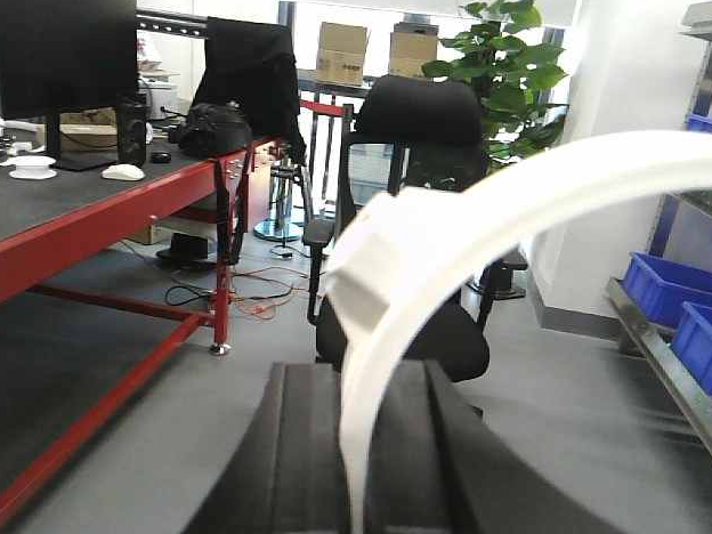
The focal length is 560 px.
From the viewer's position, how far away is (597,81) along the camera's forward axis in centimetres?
232.1

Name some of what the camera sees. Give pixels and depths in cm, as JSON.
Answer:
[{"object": "chunky squared sleeve", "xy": [377, 263], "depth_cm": 8.7}]

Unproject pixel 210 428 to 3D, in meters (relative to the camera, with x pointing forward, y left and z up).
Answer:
(1.783, 0.446, -0.495)

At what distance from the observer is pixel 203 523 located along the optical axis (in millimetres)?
69

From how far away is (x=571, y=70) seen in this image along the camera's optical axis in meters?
2.849

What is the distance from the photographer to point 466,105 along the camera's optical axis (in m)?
1.773

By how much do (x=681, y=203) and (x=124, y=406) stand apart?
2225mm

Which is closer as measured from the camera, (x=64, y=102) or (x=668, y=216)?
(x=64, y=102)

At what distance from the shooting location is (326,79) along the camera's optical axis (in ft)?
9.767

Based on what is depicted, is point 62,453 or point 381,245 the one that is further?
point 62,453

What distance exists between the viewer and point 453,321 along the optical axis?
1751 millimetres

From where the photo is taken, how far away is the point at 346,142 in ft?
6.011

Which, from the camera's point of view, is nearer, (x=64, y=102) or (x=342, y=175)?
(x=64, y=102)

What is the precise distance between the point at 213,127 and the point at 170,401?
0.895m

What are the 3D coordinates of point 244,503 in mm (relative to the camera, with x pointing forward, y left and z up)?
(73, 14, -30)

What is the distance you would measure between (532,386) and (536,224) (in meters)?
2.250

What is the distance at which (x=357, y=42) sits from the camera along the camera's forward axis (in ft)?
9.312

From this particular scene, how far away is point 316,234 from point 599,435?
1.186 meters
